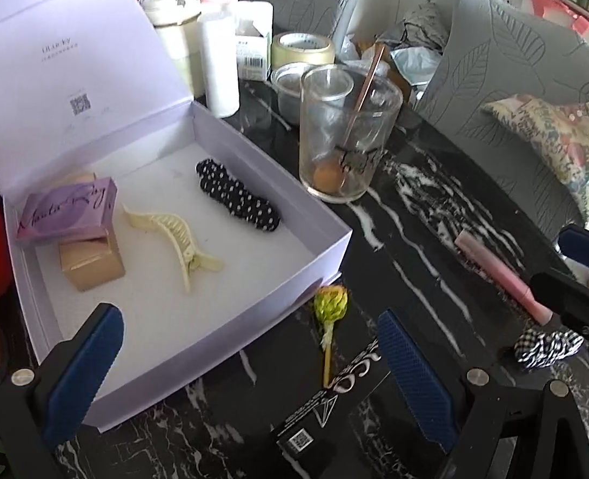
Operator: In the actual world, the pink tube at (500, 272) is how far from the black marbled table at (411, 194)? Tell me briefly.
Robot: About 5.0 inches.
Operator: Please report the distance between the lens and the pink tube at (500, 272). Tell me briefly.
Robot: 10.8 inches or so.
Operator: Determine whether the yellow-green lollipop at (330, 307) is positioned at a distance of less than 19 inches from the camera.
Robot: Yes
